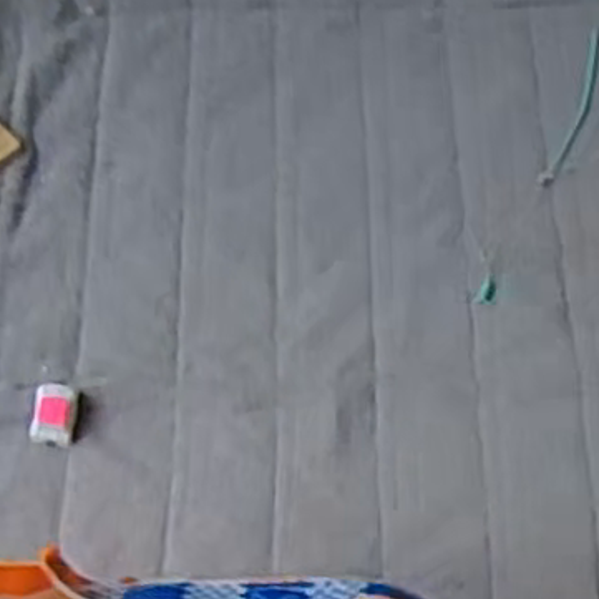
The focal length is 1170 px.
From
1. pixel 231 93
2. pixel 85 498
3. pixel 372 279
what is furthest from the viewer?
pixel 231 93

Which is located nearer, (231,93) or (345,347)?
(345,347)

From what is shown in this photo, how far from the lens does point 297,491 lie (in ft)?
2.699

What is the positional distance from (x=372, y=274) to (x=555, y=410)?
0.178 meters

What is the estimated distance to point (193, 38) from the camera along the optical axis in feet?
3.451

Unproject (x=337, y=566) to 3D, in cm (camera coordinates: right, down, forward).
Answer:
(2.6, 18.5, 79.9)

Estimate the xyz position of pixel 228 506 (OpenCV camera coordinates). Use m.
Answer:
(-0.050, 0.146, 0.822)

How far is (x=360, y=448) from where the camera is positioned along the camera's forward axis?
32.83 inches

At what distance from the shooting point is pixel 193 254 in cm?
94.6

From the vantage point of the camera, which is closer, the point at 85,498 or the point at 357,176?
the point at 85,498

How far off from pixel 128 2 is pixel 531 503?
1.859 feet

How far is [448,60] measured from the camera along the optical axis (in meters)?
1.023

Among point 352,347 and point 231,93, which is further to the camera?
point 231,93

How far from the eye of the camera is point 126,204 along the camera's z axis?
971 millimetres

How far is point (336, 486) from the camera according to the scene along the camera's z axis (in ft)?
2.695

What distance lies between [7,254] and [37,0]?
9.69 inches

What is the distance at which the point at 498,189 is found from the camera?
0.947m

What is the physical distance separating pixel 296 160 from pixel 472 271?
0.180m

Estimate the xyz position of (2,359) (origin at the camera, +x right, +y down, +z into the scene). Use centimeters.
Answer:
(-22.0, 4.6, 89.3)

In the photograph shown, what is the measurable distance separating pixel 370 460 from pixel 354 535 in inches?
2.21

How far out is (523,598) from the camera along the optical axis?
780mm

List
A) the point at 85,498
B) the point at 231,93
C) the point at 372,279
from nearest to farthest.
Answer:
the point at 85,498 < the point at 372,279 < the point at 231,93

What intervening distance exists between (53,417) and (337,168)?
1.008ft
